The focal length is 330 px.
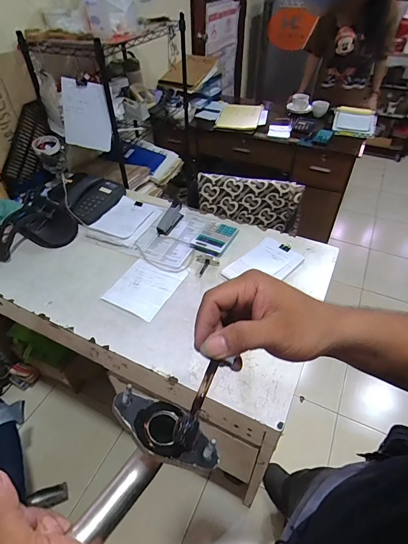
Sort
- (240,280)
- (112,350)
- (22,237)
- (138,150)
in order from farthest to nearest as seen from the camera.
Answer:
1. (138,150)
2. (22,237)
3. (112,350)
4. (240,280)

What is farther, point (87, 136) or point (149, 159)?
point (149, 159)

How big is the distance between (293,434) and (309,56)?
2.006 metres

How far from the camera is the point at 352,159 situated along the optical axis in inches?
57.90

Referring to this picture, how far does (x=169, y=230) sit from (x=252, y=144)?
2.915ft

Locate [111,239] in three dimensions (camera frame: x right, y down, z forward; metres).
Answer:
(-0.292, -0.101, 1.031)

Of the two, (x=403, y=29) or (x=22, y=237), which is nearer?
(x=22, y=237)

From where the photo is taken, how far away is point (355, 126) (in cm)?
161.8

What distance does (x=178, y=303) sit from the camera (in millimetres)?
856

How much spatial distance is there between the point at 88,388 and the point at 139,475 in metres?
1.262

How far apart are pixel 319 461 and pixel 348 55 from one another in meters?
1.906

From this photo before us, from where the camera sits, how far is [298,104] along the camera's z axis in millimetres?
1765

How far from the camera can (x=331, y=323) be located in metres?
0.279

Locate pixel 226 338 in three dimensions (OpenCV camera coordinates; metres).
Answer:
(0.018, 0.052, 0.254)

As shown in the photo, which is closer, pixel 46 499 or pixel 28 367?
pixel 46 499

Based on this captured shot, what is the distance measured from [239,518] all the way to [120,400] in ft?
3.978

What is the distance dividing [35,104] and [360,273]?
1787mm

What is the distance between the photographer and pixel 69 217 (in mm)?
1056

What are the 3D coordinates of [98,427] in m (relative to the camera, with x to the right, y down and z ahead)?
(-0.447, 0.656, 1.373)

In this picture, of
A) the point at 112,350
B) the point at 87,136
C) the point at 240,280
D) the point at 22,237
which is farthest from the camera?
the point at 87,136

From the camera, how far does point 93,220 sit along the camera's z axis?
43.64 inches

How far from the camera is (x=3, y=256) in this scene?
0.977 m

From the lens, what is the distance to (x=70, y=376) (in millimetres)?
1364
